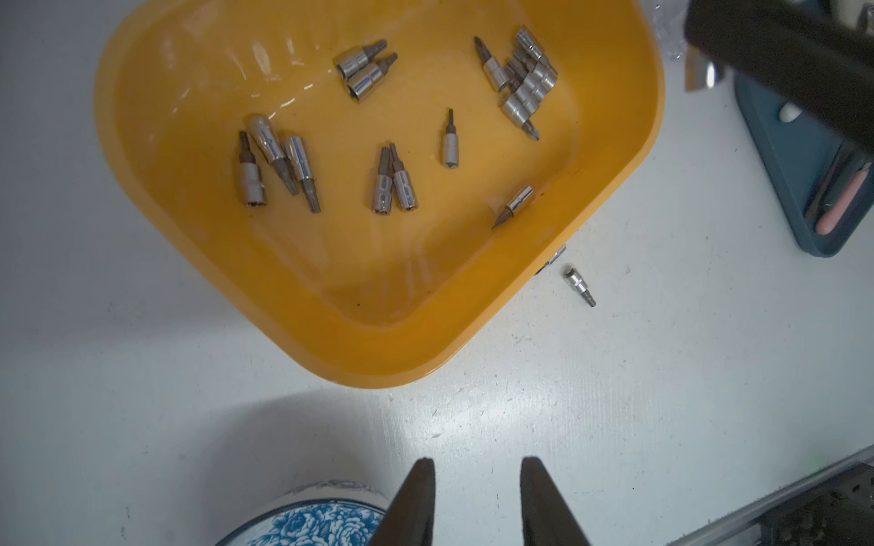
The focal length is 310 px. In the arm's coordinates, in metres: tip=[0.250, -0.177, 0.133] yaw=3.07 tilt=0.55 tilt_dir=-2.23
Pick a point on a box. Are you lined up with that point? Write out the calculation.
Box: at (360, 374)
Where the gripper would land: (395, 361)
Offset right in the picture ≈ -0.025 m
Offset up in the picture ≈ 0.012 m (measured in the arm's xy plane; from this camera angle, the point appears below the landing spot)
Picture right, in the arm's axes = (cos(yaw), sin(yaw)) = (cos(3.07), sin(3.07)) = (-0.997, 0.072)
Picture up, in the arm's axes = (-sin(yaw), cos(yaw)) = (-0.072, -0.997)
Move = offset right × picture right + offset up × picture up = -0.025 × (-0.997, 0.072) + 0.012 × (-0.072, -0.997) = (0.024, -0.014) m
New position = tip + move = (0.250, -0.177) + (0.024, -0.014) = (0.274, -0.191) m
Distance to move = √(0.024² + (-0.014)²) = 0.028 m
Lined up (within 0.02 m)? 0.028 ≥ 0.02, so no
